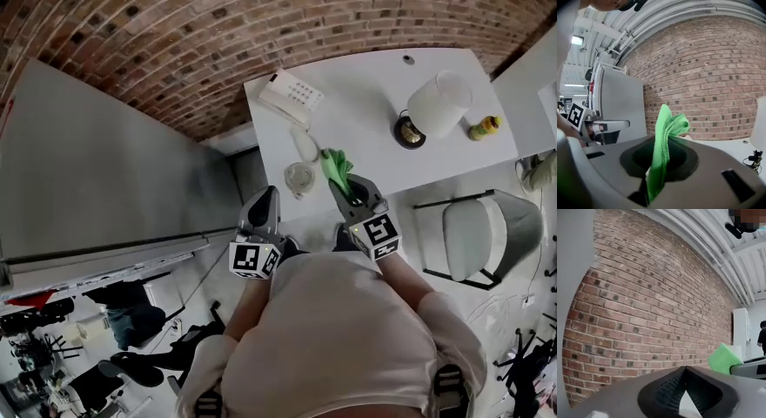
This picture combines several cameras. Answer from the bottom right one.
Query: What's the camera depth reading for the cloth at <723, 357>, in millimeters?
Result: around 136 mm
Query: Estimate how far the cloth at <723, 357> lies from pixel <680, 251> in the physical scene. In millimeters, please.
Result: around 1270 mm
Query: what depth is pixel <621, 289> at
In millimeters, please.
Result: around 601 mm
